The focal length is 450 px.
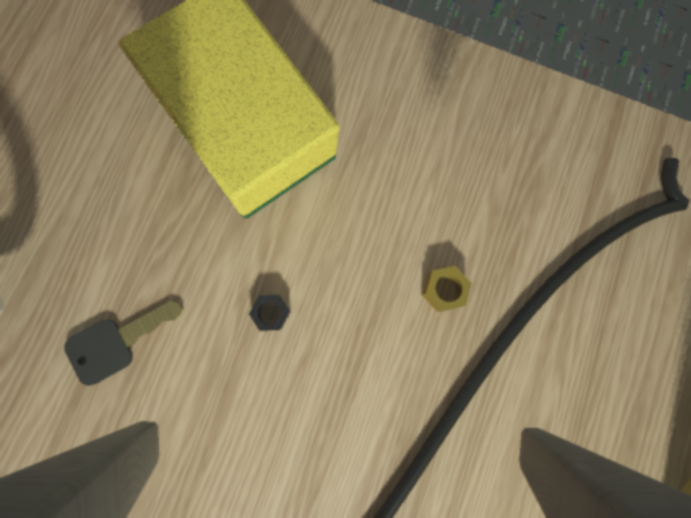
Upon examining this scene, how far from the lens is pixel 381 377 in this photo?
20.9cm

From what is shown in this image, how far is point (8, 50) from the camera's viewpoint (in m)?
0.221

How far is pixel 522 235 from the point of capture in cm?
22.4

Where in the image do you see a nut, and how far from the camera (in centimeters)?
(257, 312), 20.1 centimeters

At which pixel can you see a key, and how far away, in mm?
(112, 344), 200 mm

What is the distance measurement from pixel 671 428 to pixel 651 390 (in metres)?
0.020

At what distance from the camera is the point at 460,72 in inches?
9.25

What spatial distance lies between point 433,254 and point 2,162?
21.1 cm

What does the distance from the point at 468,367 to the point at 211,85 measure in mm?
171

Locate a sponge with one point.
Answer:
(234,99)

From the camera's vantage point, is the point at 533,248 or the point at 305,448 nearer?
the point at 305,448

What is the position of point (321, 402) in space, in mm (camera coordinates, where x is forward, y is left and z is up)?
(206, 11, -66)

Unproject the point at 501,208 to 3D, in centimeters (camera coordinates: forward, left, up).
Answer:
(22.5, -7.9, 2.5)

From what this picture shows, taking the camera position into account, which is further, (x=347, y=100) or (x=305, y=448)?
(x=347, y=100)

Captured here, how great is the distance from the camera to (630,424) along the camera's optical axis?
0.214 m

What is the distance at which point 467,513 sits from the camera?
0.203 meters

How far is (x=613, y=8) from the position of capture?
114.0 centimetres

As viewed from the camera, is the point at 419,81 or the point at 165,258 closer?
the point at 165,258

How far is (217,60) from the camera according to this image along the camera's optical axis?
18.9 centimetres

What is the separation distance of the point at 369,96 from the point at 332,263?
0.089m
